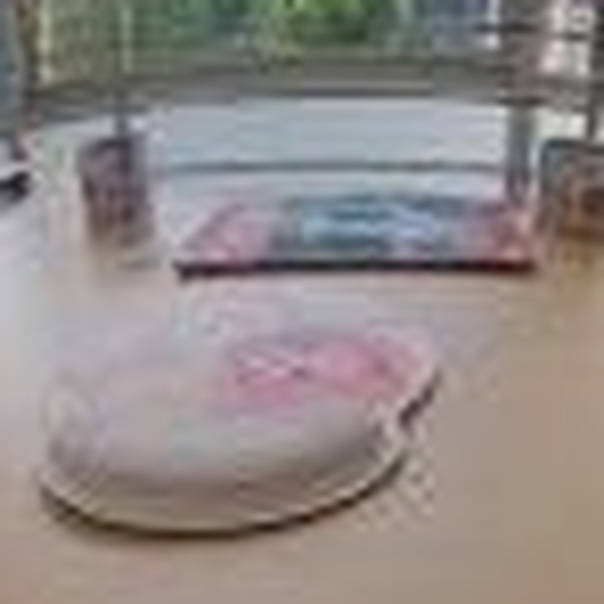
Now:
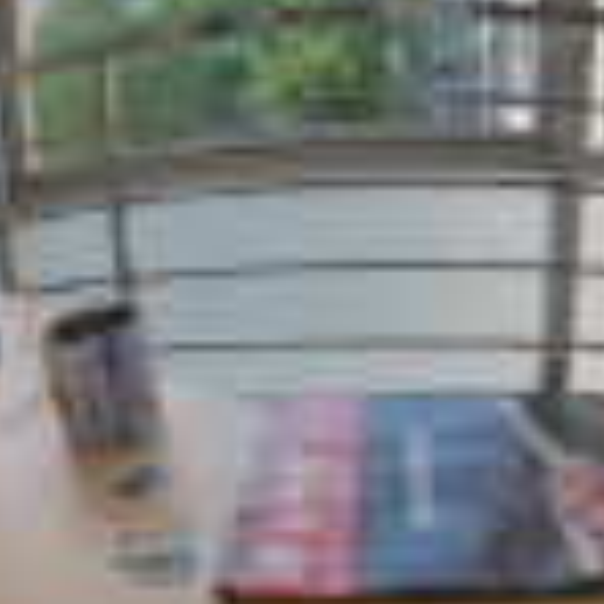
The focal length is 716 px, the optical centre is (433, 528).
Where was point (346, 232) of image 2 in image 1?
[326, 138]
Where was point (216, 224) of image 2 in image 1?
[211, 129]
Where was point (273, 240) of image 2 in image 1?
[261, 144]
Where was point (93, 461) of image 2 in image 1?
[105, 231]
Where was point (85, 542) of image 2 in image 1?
[96, 262]
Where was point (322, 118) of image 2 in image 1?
[322, 44]
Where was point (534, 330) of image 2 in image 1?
hidden
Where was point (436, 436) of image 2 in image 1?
[335, 211]
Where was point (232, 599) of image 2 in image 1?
[185, 273]
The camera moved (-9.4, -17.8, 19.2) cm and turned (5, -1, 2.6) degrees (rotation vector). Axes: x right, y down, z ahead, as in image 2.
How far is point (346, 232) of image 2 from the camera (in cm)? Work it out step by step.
Match in image 1: (326, 138)
Lens distortion: too large to triangulate
Depth ≈ 167.8 cm
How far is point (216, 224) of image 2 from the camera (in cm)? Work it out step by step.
Match in image 1: (211, 129)
Lens distortion: too large to triangulate
Depth ≈ 165.5 cm
